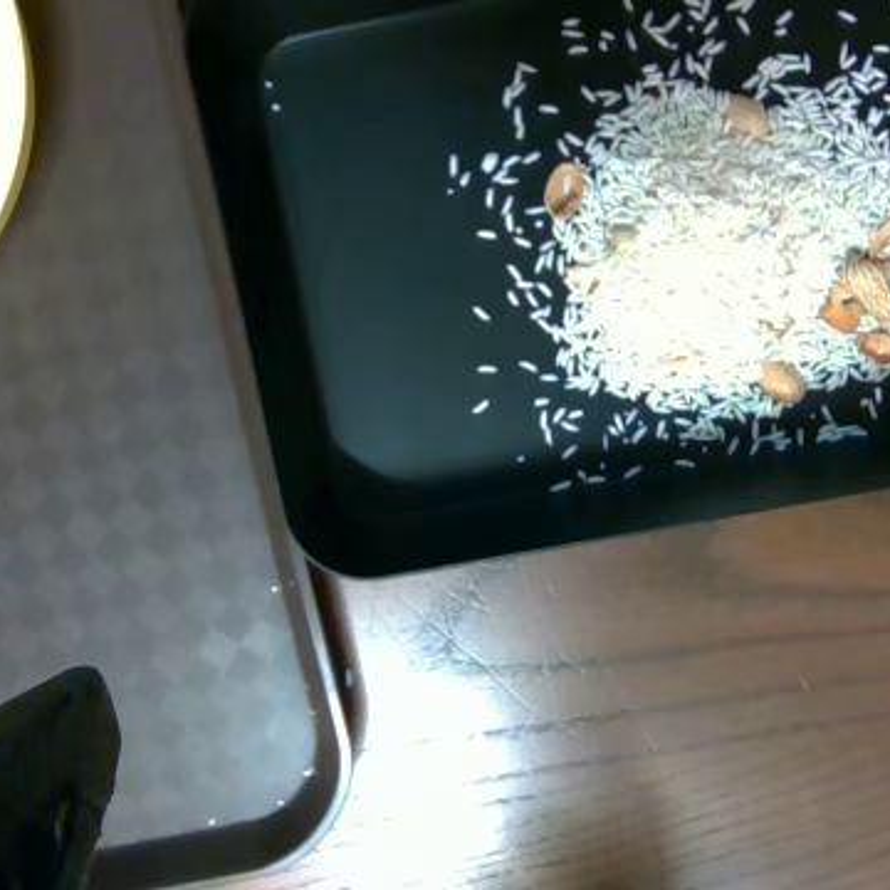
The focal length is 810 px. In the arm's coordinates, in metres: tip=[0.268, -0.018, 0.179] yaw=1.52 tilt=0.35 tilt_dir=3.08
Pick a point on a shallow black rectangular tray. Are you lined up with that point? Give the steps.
Shallow black rectangular tray: at (344, 90)
Going straight down, the gripper lands at: (495, 497)
Offset right in the image ≈ -0.051 m
Offset up in the image ≈ 0.137 m
Image right, in the arm's axes = (cos(yaw), sin(yaw)) = (cos(1.52), sin(1.52)) = (0.051, 0.999)
Image up, in the arm's axes = (-sin(yaw), cos(yaw)) = (-0.999, 0.051)
Move = offset right · image right + offset up · image up = -0.051 · (0.051, 0.999) + 0.137 · (-0.999, 0.051) = (-0.139, -0.044) m
New position = tip + move = (0.268, -0.018) + (-0.139, -0.044) = (0.129, -0.062) m
Distance to move = √((-0.139)² + (-0.044)²) = 0.146 m
Lined up (within 0.02 m)? 0.146 ≥ 0.02, so no
